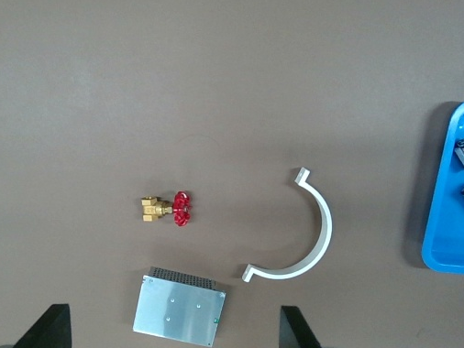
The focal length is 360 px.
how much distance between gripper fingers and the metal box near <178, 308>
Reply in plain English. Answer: 40.6 centimetres away.
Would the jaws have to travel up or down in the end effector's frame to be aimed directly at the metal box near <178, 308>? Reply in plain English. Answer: Move the gripper down.
